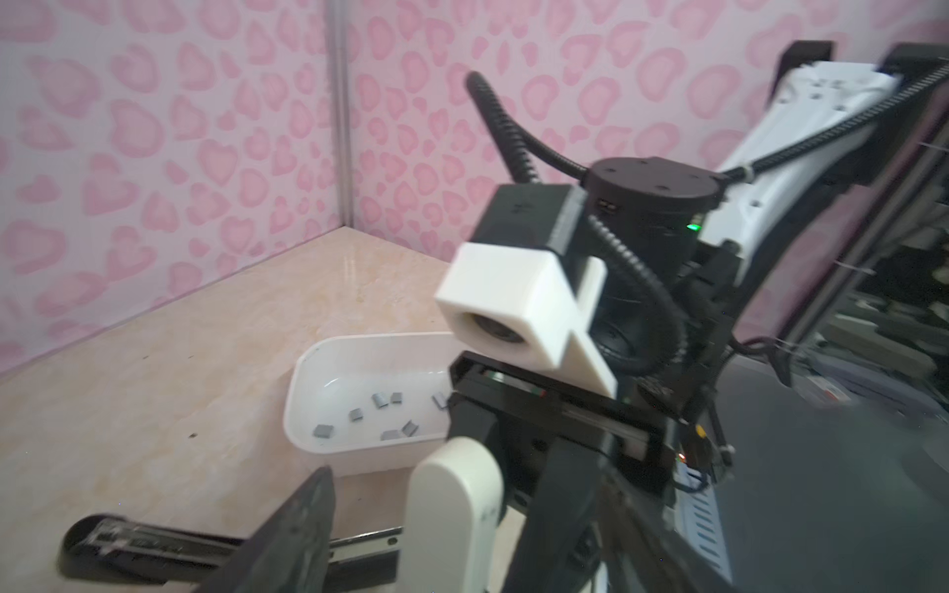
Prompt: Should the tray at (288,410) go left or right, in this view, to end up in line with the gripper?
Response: Right

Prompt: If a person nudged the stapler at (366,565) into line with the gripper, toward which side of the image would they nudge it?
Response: Right

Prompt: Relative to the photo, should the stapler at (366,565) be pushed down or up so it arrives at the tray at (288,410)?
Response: Up

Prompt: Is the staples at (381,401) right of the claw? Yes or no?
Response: No

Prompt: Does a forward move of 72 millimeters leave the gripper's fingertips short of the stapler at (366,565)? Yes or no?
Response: Yes

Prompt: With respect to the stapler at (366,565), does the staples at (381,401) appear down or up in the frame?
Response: Up

